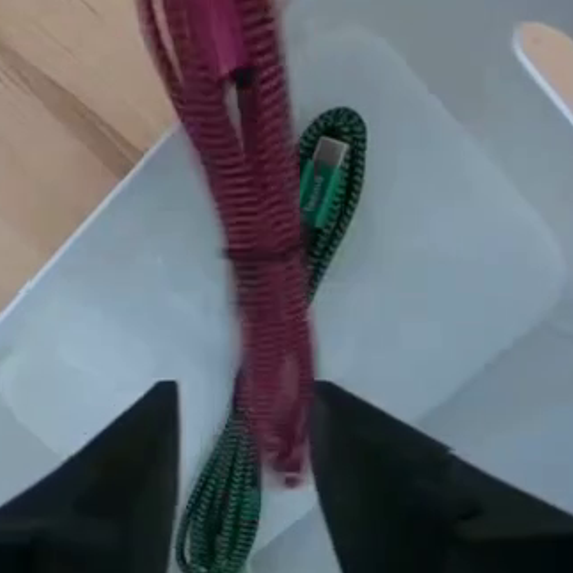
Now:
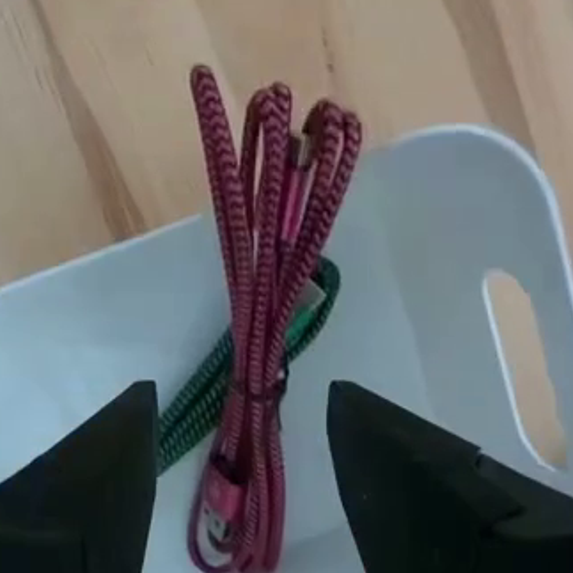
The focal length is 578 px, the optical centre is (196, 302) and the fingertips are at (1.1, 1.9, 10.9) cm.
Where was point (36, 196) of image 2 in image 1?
[43, 182]
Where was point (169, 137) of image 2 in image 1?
[137, 70]
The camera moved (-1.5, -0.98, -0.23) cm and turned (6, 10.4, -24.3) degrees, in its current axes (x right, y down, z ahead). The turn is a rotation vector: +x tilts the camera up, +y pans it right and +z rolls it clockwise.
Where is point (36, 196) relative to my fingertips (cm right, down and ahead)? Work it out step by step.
Same point in image 1: (43, 182)
Lens distortion: small
Corrected for the turn = (43, 182) rotated by (-6, -10.4, 24.3) degrees = (-14, 161)
Disparity in x = -14 − 36 = -50 px
Pixels from centre = -14 − 196 = -210 px
Depth = (focal length × move right − pixels from centre × move ahead) ÷ disparity = (578 × (-1.5) − (-210) × (-0.23)) ÷ (-50) = (-867 − 48.3) ÷ (-50) = -915.3 ÷ (-50) = 18.3 cm
Right of the camera = (x − centre x) × depth ÷ focal length = (36 − 196) × 18.3 ÷ 578 = -5.1 cm
Down from the camera = (y − centre y) × depth ÷ focal length = (196 − 302) × 18.3 ÷ 578 = -3.4 cm
Offset = (right, down, depth) − fingertips = (-5.1, -3.4, 18.3) − (1.1, 1.9, 10.9) = (-6.2, -5.3, 7.4) cm
Between the fingers? no
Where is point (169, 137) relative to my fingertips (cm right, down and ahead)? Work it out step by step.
Same point in image 1: (137, 70)
Lens distortion: small
Corrected for the turn = (137, 70) rotated by (-6, -10.4, 24.3) degrees = (123, 107)
Disparity in x = 123 − 169 = -46 px
Pixels from centre = 123 − 196 = -73 px
Depth = (focal length × move right − pixels from centre × move ahead) ÷ disparity = (578 × (-1.5) − (-73) × (-0.23)) ÷ (-46) = (-867 − 16.79) ÷ (-46) = -883.79 ÷ (-46) = 19.2 cm
Right of the camera = (x − centre x) × depth ÷ focal length = (169 − 196) × 19.2 ÷ 578 = -0.9 cm
Down from the camera = (y − centre y) × depth ÷ focal length = (137 − 302) × 19.2 ÷ 578 = -5.5 cm
Offset = (right, down, depth) − fingertips = (-0.9, -5.5, 19.2) − (1.1, 1.9, 10.9) = (-2.0, -7.4, 8.3) cm
Between the fingers? no
